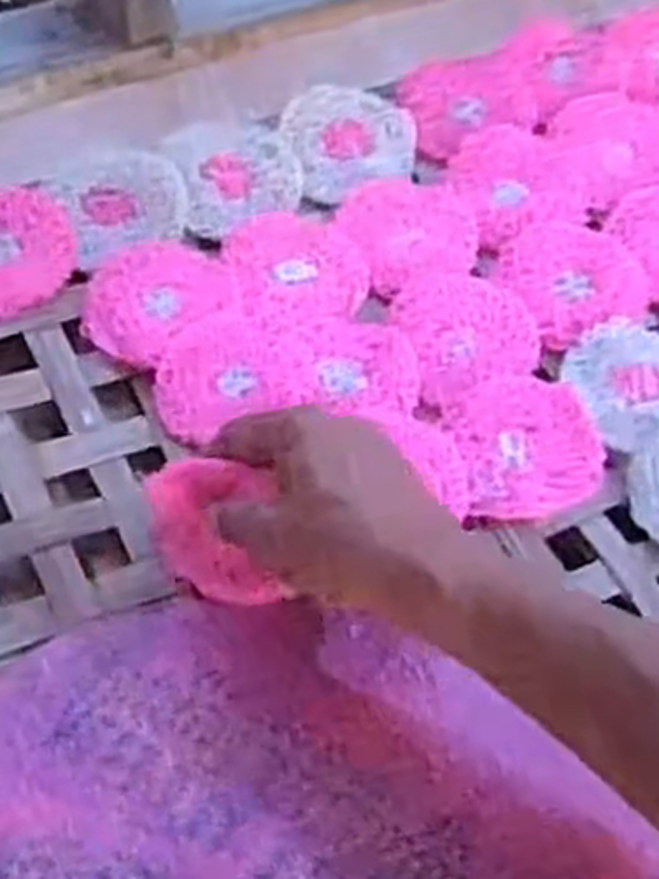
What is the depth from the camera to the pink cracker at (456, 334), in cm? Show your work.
Edge pixels: (419, 374), (539, 328)
Physical span across the line of sight ~ 6.5 cm
Span in pixels = sqrt((539 - 419)**2 + (374 - 328)**2) = 129 px
Focal length ~ 1310 px
Distance = focal length * physical span / span in pixels = 1310 * 6.5 / 129 = 66.0 cm
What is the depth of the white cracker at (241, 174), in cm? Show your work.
Edge pixels: (186, 209), (301, 171)
Physical span across the line of sight ~ 6.6 cm
Span in pixels = sqrt((301 - 186)**2 + (209 - 171)**2) = 121 px
Distance = focal length * physical span / span in pixels = 1310 * 6.6 / 121 = 71.5 cm
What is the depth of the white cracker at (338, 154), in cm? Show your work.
Edge pixels: (294, 158), (410, 114)
Physical span across the line of sight ~ 6.9 cm
Span in pixels = sqrt((410 - 294)**2 + (158 - 114)**2) = 124 px
Distance = focal length * physical span / span in pixels = 1310 * 6.9 / 124 = 72.9 cm
